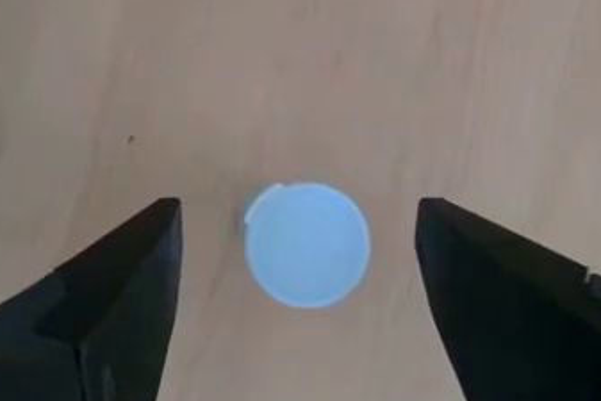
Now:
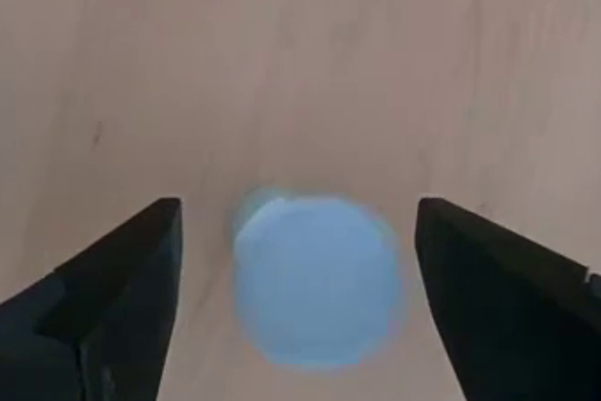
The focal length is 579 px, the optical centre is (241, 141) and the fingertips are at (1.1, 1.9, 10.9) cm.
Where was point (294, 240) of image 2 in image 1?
[290, 214]
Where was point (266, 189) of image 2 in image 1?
[268, 182]
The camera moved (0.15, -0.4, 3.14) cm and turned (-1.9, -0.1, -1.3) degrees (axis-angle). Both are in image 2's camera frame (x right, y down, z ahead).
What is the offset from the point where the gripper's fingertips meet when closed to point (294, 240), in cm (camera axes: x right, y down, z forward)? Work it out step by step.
Match in image 1: (290, 214)
Lens distortion: small
With the camera's turn undone = (290, 214) rotated by (1.9, 0.1, 1.3) degrees = (289, 196)
Shift in y = 196 − 240 = -44 px
Pixels from centre = 196 − 141 = 55 px
Depth = (focal length × move down − pixels from centre × move ahead) / shift = (579 × (-0.4) − 55 × 3.14) / (-44) = (-231.6 − 172.7) / (-44) = -404.3 / (-44) = 9.2 cm
Right of the camera = (x − centre x) × depth / focal length = (294 − 241) × 9.2 / 579 = 0.8 cm
Down from the camera = (y − centre y) × depth / focal length = (240 − 141) × 9.2 / 579 = 1.6 cm
From the fingertips = (right, down, depth) − fingertips = (0.8, 1.6, 9.2) − (1.1, 1.9, 10.9) = (-0.3, -0.3, -1.7) cm
Between the fingers? yes
